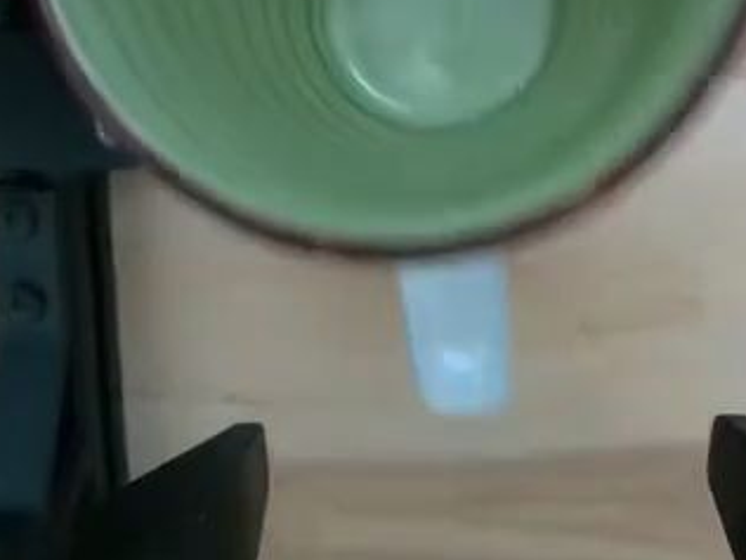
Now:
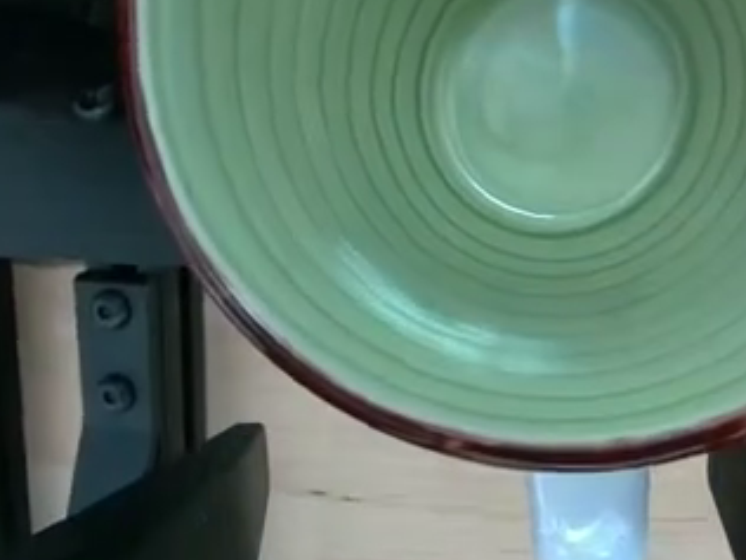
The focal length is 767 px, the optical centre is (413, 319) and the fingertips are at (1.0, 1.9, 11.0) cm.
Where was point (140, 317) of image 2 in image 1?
[47, 225]
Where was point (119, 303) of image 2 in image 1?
[25, 212]
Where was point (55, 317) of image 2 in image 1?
out of view
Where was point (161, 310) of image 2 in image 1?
[68, 220]
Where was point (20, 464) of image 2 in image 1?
out of view
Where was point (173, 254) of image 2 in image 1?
[88, 151]
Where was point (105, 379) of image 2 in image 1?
[14, 285]
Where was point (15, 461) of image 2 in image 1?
out of view
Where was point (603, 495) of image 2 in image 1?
[470, 311]
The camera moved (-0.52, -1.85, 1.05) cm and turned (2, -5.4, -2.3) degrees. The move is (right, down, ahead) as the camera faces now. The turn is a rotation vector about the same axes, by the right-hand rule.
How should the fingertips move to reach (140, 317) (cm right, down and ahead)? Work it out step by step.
In image 1: (47, 225)
Lens distortion: small
Without the rotation = (47, 225) rotated by (-2, 5.4, 2.3) degrees = (137, 243)
Parallax in y = 243 - 317 = -74 px
Pixels from centre = 243 - 319 = -76 px
Depth = (focal length · move down - pixels from centre · move ahead) / parallax = (767 · (-1.85) - (-76) · 1.05) / (-74) = (-1418.95 - (-79.8)) / (-74) = -1339.15 / (-74) = 18.1 cm
Right of the camera = (x - centre x) · depth / focal length = (140 - 413) · 18.1 / 767 = -6.4 cm
Down from the camera = (y - centre y) · depth / focal length = (317 - 319) · 18.1 / 767 = 0.0 cm
Offset = (right, down, depth) - fingertips = (-6.4, 0.0, 18.1) - (1.0, 1.9, 11.0) = (-7.4, -1.9, 7.1) cm
Would closing now pinch that exact spot? no
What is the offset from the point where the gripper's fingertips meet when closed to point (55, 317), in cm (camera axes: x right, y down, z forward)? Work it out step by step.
In image 1: out of view, so can't triangulate
Estimated depth ≈ 20.4 cm
Right of the camera = (x - centre x) · depth / focal length = (55 - 413) · 20.4 / 767 = -9.5 cm
Down from the camera = (y - centre y) · depth / focal length = (317 - 319) · 20.4 / 767 = -0.1 cm
Offset = (right, down, depth) - fingertips = (-9.5, -0.1, 20.4) - (1.0, 1.9, 11.0) = (-10.5, -2.0, 9.4) cm
Would closing now pinch that exact spot? no
